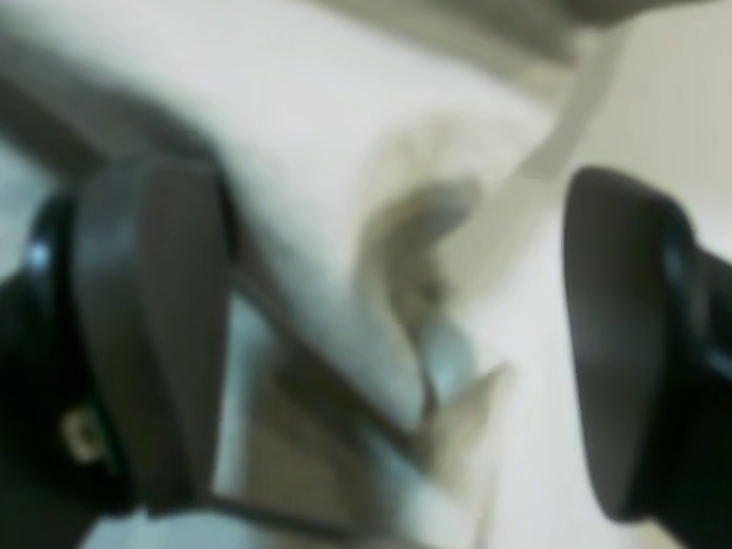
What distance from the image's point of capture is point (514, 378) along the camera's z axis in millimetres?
140

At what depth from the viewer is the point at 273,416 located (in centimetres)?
14.0

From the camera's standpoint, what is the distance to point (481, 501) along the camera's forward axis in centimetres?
13.9

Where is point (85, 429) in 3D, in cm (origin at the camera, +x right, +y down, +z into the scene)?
(-3.0, 1.7, 9.0)

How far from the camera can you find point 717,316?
0.081m

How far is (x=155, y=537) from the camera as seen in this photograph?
14.0cm

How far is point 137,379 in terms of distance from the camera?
0.279 ft

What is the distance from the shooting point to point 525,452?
13.9 cm

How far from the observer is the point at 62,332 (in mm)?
84

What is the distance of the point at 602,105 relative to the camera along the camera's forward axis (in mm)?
142

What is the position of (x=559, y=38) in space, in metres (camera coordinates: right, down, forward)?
(0.028, -0.034, 0.118)

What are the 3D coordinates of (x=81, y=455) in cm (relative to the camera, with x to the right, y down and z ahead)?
(-3.0, 1.9, 9.0)
